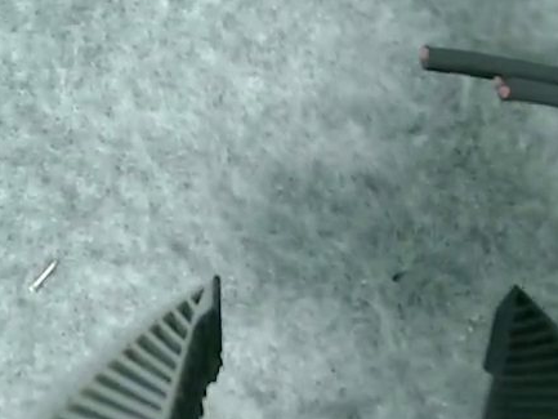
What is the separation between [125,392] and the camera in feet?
0.293

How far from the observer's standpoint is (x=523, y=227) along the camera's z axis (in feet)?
0.408

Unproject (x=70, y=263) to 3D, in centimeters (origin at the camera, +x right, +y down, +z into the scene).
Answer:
(-4.5, 1.2, 12.7)

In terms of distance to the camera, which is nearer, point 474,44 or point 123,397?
point 123,397

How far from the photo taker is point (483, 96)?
0.391 ft

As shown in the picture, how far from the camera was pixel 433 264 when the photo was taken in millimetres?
126

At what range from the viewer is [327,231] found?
12.5 cm

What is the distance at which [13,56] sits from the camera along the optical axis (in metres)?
0.123

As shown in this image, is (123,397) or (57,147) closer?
(123,397)

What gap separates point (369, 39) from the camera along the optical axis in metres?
0.120

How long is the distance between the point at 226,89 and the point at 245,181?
2.0cm

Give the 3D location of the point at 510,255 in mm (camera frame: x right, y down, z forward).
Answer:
(49, 10, 125)

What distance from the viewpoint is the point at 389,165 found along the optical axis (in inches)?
4.85

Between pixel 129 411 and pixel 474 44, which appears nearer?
pixel 129 411

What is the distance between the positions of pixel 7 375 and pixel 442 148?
10.7cm

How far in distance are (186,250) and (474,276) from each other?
6.2 cm

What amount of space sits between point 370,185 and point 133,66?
2.20 inches

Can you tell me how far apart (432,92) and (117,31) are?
0.067 metres

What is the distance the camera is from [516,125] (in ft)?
0.393

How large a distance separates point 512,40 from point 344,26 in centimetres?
3.3

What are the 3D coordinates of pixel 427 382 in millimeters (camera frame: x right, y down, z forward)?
(33, 38, 131)
